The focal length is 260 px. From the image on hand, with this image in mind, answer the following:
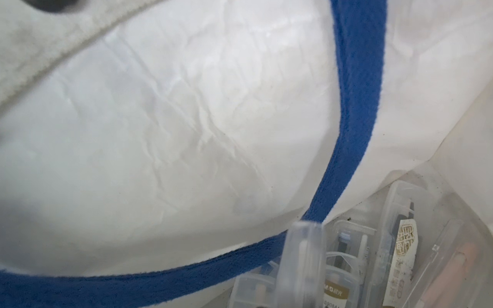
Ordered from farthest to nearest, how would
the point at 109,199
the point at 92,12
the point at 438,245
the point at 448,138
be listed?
the point at 438,245
the point at 448,138
the point at 109,199
the point at 92,12

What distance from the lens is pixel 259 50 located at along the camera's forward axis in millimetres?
94

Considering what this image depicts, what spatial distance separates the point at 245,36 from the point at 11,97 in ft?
0.21

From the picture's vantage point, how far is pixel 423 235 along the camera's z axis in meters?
0.19

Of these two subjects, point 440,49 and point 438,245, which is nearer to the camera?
point 440,49

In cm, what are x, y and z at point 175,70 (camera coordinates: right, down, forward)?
(-2.3, -2.7, 9.9)

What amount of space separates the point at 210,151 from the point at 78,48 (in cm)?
6.0

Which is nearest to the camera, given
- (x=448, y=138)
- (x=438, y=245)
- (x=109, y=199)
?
(x=109, y=199)

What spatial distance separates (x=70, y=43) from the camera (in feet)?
0.27

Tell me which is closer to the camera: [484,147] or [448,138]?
[484,147]

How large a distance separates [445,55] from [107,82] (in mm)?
118

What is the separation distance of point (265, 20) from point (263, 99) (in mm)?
33

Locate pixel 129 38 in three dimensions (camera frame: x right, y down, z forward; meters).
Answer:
(-0.033, -0.032, 0.087)

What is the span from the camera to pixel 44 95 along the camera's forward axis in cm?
8.5

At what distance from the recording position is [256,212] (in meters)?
0.18

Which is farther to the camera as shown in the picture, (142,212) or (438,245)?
(438,245)

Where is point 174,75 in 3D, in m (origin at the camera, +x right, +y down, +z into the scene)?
(-0.024, -0.026, 0.100)

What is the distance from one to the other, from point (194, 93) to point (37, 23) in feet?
0.14

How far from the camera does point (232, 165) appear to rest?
14.5 cm

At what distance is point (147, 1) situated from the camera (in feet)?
0.27

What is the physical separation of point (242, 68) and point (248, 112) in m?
0.02

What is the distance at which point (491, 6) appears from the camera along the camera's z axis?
2.80 inches

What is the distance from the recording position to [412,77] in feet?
0.33
